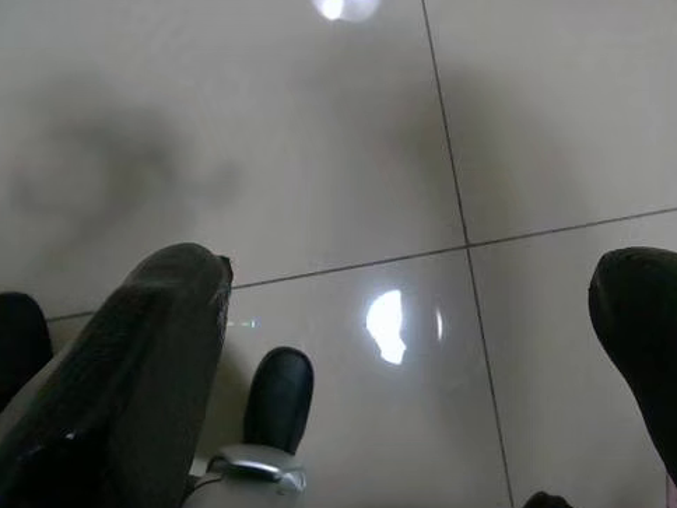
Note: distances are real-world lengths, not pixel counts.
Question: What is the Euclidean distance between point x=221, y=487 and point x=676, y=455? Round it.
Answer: Approximately 28 cm.

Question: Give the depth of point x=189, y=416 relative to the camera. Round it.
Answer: Around 8 cm.

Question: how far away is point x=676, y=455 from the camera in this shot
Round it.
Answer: 8 cm or so.

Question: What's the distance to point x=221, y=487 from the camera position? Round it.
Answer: Maybe 32 cm.

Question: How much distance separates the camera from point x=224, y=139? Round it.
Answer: Around 65 cm.

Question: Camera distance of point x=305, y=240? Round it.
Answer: Point x=305, y=240 sits about 66 cm away.

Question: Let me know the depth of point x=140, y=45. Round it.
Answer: About 65 cm from the camera.

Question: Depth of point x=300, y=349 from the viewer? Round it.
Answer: The depth is 67 cm.

